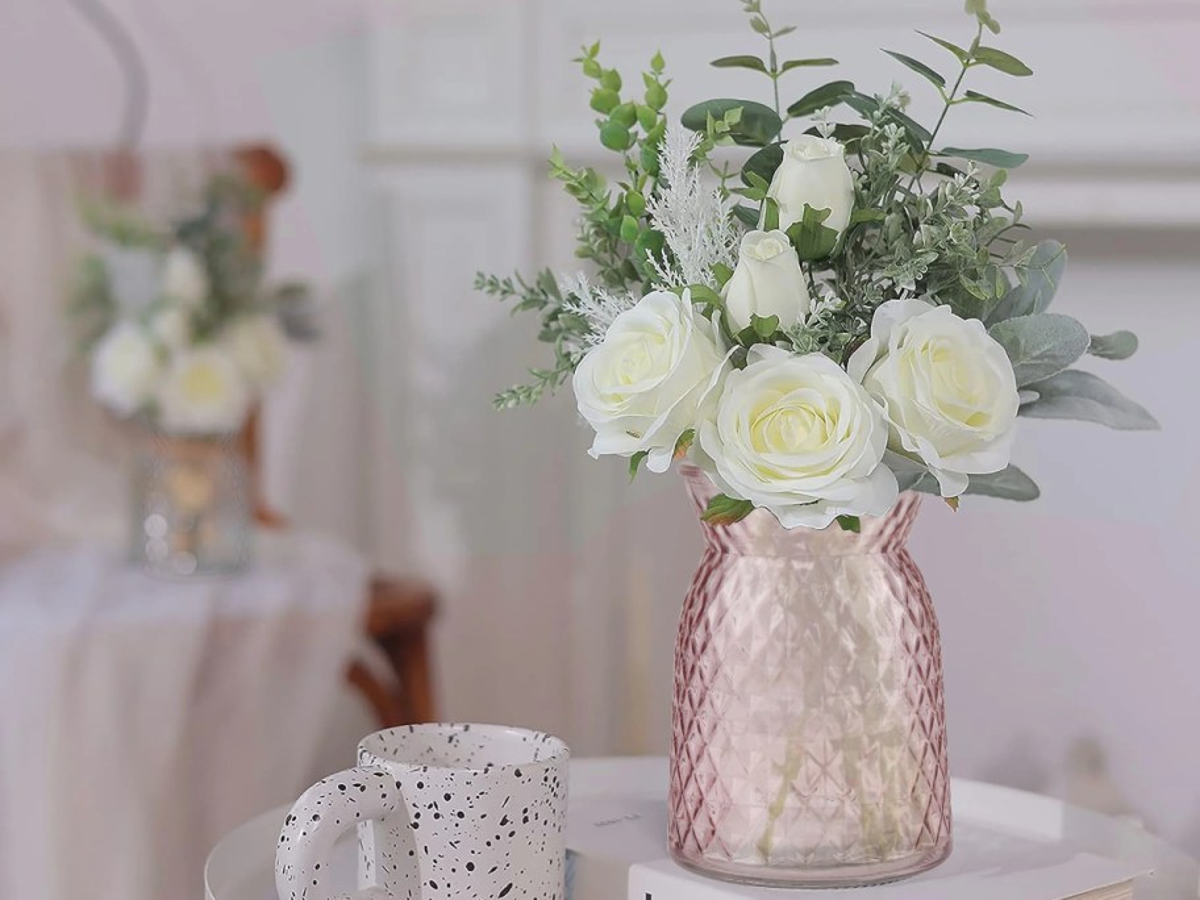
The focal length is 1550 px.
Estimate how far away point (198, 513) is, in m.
1.869
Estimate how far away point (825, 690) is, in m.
0.803
